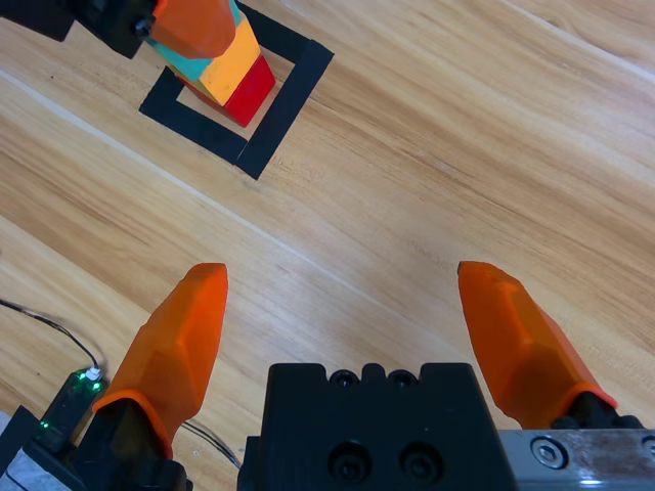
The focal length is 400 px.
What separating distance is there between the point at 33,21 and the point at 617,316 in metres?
0.329

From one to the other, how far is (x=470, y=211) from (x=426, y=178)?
0.036m

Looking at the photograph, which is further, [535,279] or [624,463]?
[535,279]

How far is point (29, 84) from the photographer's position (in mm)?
293

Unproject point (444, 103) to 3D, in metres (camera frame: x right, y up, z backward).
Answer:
(0.079, 0.101, -0.269)

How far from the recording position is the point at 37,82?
0.293 metres

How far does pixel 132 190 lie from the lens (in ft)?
0.936

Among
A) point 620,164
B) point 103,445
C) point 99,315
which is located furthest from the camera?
point 99,315

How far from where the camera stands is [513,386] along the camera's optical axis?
108 mm

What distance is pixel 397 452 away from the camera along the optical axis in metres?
0.067

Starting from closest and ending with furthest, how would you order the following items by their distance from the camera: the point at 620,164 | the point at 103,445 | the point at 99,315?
the point at 103,445, the point at 620,164, the point at 99,315

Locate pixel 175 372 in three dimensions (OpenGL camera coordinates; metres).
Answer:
(-0.036, -0.029, -0.096)

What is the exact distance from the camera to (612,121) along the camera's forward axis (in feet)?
0.850

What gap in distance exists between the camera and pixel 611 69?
26.0cm

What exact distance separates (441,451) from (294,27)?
11.36 inches

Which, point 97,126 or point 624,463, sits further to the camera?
point 97,126

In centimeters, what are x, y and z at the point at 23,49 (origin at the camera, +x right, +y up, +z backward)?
(-22.5, 15.1, -29.4)

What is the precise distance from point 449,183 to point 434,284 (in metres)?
0.068

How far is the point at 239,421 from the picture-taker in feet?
0.907

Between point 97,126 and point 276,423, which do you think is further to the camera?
point 97,126

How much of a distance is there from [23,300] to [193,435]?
0.525 feet

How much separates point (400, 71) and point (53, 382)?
33.0 cm

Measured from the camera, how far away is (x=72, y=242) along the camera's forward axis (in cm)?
28.8
